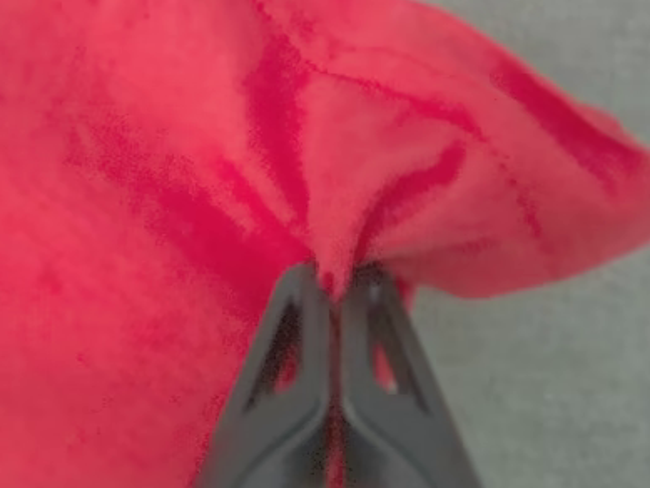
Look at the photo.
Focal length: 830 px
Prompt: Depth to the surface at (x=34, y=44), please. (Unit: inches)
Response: 5.7 inches.

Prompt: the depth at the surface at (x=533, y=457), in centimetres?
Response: 14.9 centimetres.

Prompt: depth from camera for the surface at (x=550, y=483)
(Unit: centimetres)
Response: 14.9 centimetres.

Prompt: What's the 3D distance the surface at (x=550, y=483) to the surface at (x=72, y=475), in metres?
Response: 0.086 metres.

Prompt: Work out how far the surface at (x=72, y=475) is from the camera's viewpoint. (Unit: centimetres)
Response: 14.5 centimetres.

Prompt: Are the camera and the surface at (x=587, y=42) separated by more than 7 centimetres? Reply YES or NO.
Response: YES.

